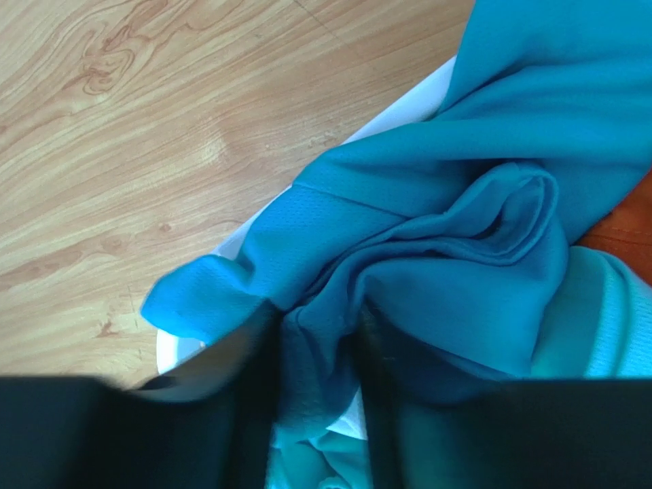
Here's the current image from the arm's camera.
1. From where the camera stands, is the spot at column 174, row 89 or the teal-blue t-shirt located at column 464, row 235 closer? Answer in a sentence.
Looking at the spot at column 174, row 89 and the teal-blue t-shirt located at column 464, row 235, what sits nearer the lens is the teal-blue t-shirt located at column 464, row 235.
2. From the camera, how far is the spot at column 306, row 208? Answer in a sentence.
Looking through the camera, the spot at column 306, row 208 is about 12.9 centimetres away.
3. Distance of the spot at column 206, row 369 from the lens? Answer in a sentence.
The camera sees the spot at column 206, row 369 at a depth of 8.1 centimetres.
